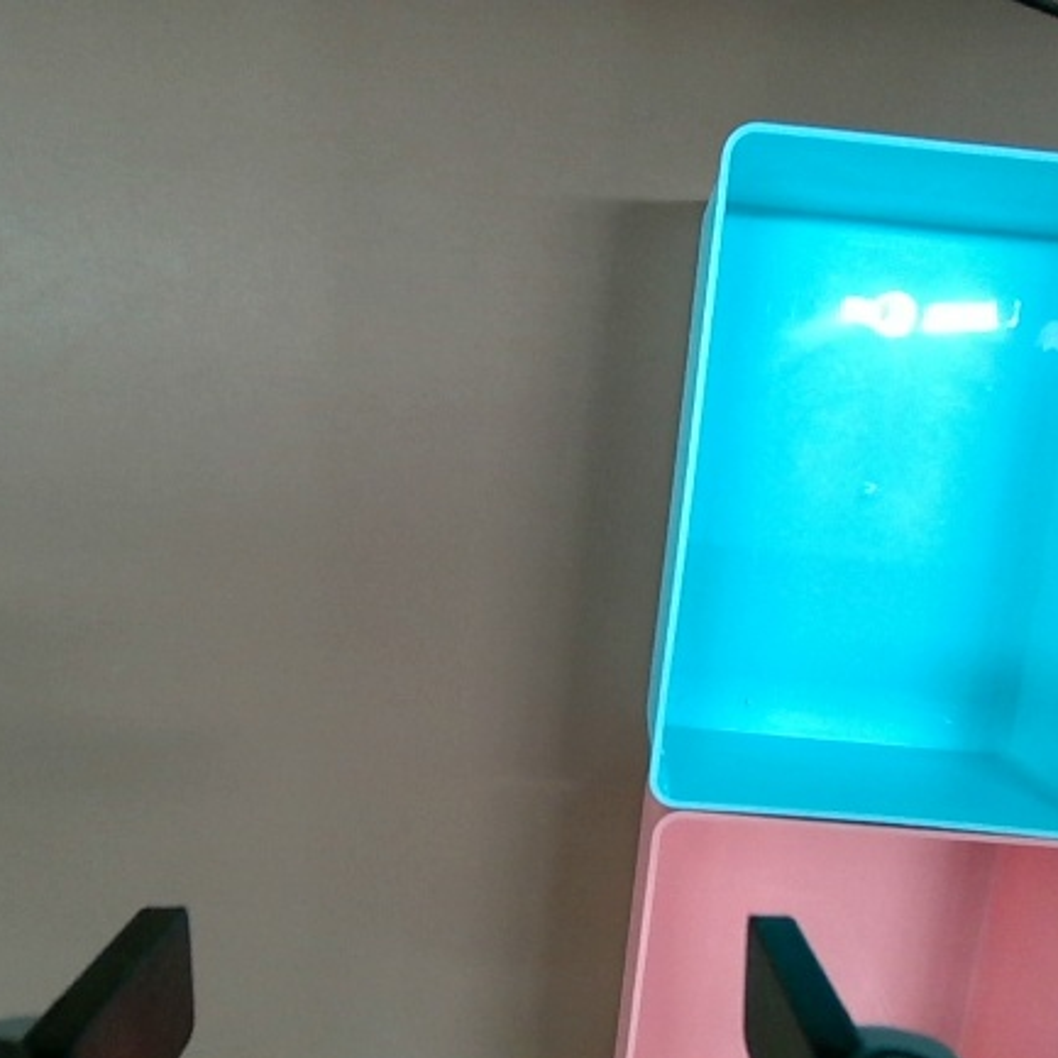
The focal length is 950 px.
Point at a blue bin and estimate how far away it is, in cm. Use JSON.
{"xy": [959, 343], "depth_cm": 52.9}
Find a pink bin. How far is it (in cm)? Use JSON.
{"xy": [959, 939], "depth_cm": 58.9}
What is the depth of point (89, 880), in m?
0.584
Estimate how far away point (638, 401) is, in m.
0.533
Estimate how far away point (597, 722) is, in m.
0.567
